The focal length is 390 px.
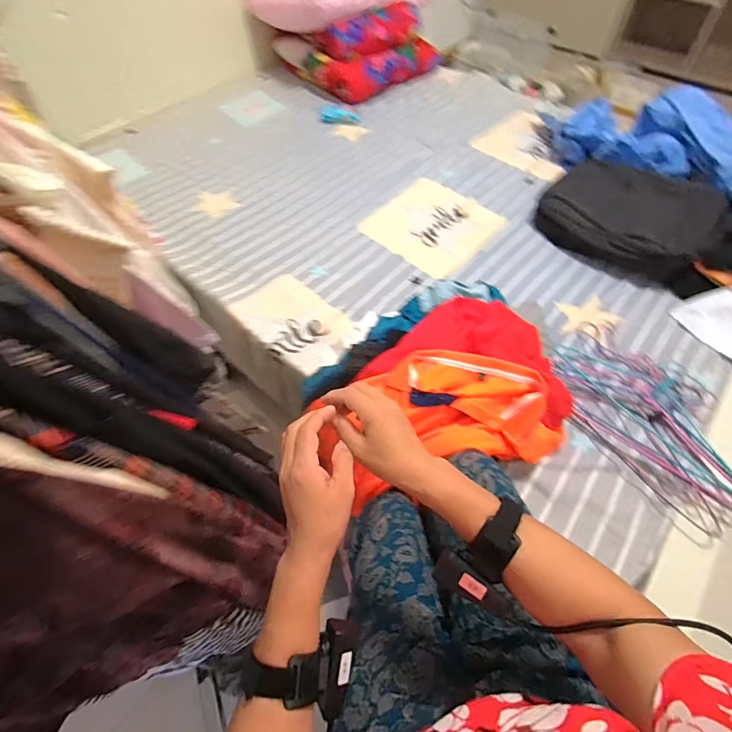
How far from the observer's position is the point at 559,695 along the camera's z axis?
0.435 meters

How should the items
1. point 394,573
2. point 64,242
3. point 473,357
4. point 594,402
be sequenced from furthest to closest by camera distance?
1. point 594,402
2. point 473,357
3. point 394,573
4. point 64,242

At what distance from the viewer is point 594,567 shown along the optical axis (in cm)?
34.4

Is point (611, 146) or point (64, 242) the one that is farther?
point (611, 146)

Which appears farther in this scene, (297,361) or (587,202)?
(587,202)

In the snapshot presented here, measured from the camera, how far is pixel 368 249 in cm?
110.5

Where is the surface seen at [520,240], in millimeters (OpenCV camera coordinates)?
(447, -360, 1081)

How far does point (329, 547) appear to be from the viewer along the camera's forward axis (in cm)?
36.9

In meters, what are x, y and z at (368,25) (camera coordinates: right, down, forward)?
(0.015, -1.288, 1.430)

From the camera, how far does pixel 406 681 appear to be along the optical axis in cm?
48.0

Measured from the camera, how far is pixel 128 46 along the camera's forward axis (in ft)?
4.678

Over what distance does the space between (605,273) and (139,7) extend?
1786mm

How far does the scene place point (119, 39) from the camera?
1.402 metres

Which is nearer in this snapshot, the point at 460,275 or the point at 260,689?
the point at 260,689

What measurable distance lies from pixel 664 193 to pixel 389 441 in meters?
1.096

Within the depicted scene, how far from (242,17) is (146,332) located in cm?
167.3

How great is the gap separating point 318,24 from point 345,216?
80.8 cm

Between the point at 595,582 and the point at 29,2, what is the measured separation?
1.940 metres

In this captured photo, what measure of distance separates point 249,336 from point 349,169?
0.706m

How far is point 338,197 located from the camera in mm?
1220

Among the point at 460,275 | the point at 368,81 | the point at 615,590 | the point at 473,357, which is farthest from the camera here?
the point at 368,81

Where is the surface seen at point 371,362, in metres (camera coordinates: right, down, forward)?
(0.015, -0.008, 0.716)

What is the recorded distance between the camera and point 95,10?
1.312 meters
